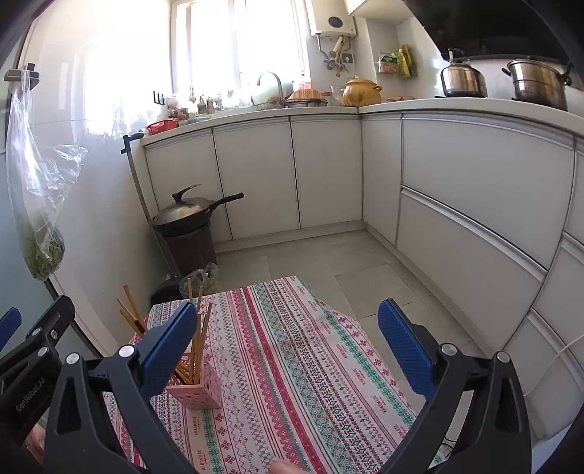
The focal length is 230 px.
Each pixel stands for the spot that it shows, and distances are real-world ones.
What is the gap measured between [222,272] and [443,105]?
1237 mm

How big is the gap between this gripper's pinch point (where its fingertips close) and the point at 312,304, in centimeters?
41.3

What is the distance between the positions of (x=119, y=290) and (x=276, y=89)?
1472 mm

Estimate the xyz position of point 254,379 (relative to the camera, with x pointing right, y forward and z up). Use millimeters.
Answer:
(-63, 363, -261)

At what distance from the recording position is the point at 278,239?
4.417 feet

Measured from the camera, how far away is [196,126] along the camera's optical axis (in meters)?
0.96

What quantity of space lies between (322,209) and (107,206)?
3.633 ft

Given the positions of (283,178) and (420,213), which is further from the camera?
(283,178)

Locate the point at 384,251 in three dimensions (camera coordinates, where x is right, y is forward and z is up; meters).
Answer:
(0.540, 1.180, -0.057)

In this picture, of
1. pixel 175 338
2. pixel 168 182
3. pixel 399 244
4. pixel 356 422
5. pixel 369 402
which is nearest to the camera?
pixel 175 338

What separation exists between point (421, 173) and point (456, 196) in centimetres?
20.2

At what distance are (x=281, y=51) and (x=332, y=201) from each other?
1308 millimetres

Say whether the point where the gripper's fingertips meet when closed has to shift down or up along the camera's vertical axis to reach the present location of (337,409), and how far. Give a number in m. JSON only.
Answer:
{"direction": "down", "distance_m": 0.244}

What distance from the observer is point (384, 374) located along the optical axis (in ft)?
1.10

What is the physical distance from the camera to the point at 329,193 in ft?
4.14

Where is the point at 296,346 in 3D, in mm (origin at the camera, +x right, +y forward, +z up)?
(18, 425, -215)

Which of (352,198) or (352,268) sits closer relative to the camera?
(352,268)

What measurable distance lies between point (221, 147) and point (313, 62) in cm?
107.6

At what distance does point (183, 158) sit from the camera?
103.1 centimetres

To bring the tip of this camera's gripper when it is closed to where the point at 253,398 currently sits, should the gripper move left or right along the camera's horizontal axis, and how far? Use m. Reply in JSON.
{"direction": "left", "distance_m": 0.062}

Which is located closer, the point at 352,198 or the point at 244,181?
the point at 244,181

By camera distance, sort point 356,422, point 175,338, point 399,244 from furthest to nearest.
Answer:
1. point 399,244
2. point 356,422
3. point 175,338

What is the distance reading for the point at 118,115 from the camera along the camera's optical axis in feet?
2.22

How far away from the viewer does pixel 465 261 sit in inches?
22.47

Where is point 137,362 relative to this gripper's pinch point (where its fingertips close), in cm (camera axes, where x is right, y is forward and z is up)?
(-5.6, -7.0, -0.7)

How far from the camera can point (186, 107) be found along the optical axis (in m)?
1.37

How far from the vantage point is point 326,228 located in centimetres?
136.1
